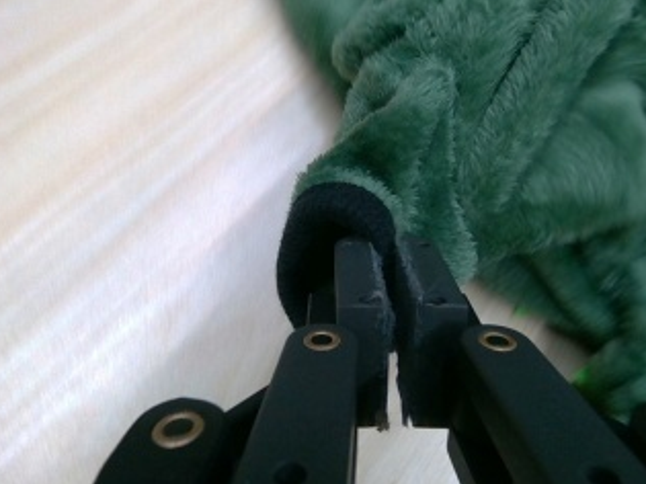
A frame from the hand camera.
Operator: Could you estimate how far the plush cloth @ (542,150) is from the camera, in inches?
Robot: It's 5.0in away.
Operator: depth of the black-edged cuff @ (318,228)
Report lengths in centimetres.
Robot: 9.8cm, roughly.
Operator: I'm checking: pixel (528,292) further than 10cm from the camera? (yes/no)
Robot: yes
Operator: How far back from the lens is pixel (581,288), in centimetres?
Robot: Depth: 14.4cm.
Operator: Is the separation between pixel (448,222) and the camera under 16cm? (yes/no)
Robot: yes
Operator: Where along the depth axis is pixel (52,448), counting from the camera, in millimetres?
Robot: 130mm.
